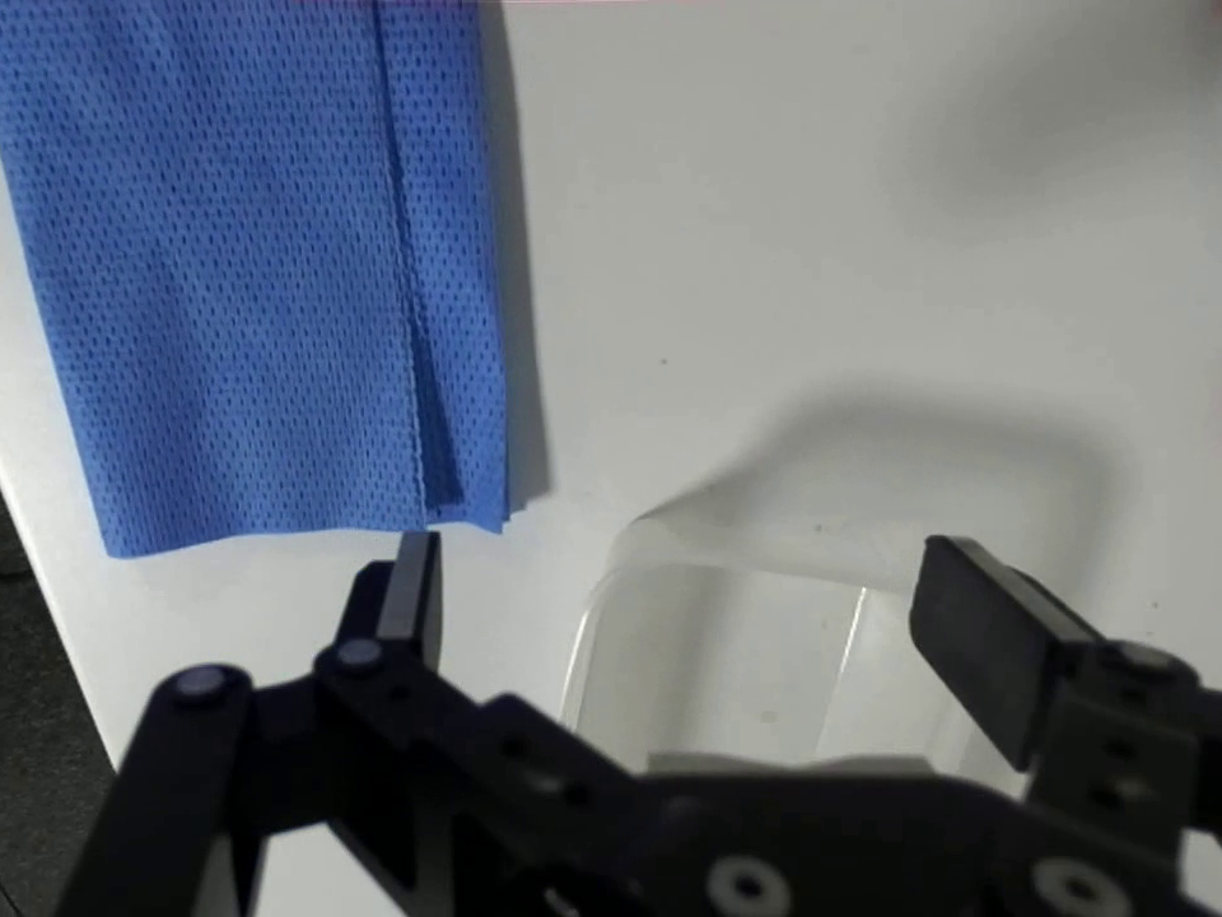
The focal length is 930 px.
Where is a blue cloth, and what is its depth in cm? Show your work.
Location: (241, 138)
Endpoints: (32, 279), (494, 246)
Size in pixels = sqrt((494 - 32)**2 + (279 - 246)**2) = 463 px
Real size ~ 13.2 cm
Depth = focal length * real size / size in pixels = 930 * 13.2 / 463 = 26.5 cm
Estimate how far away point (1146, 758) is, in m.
0.094
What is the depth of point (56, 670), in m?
1.440
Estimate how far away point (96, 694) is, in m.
0.329
